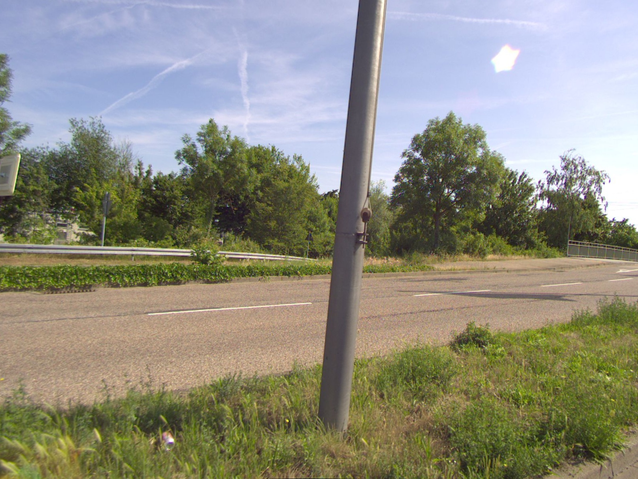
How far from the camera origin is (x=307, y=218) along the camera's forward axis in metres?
42.5

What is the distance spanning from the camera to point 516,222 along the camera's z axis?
29.3 m

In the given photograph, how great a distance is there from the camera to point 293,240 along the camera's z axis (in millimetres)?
33655

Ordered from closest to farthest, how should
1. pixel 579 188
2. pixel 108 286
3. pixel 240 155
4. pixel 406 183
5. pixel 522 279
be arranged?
pixel 108 286, pixel 522 279, pixel 240 155, pixel 406 183, pixel 579 188

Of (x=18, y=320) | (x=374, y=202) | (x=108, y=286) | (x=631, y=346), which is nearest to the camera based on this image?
(x=631, y=346)

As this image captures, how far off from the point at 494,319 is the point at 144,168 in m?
29.3

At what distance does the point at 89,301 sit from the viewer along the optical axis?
7261mm

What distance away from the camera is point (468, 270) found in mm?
16629

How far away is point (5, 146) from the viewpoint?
576 inches

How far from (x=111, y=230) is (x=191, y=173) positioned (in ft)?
17.2

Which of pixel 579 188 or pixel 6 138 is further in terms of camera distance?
pixel 579 188

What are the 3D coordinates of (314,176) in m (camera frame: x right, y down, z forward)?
(-0.76, -9.34, 60.92)

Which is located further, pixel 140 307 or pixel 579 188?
pixel 579 188

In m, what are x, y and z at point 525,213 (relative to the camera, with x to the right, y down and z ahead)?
(15.45, -1.89, 29.79)

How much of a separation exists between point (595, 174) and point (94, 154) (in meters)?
42.0

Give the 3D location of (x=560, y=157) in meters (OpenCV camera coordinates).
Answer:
(19.95, -6.56, 32.99)

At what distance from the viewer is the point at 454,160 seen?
794 inches

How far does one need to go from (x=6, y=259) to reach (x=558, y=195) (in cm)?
3477

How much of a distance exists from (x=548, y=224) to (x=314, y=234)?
2094 centimetres

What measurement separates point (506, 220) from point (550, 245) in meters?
4.11

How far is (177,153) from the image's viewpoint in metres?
21.3

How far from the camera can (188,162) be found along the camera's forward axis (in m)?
20.9

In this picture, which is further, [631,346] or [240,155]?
[240,155]
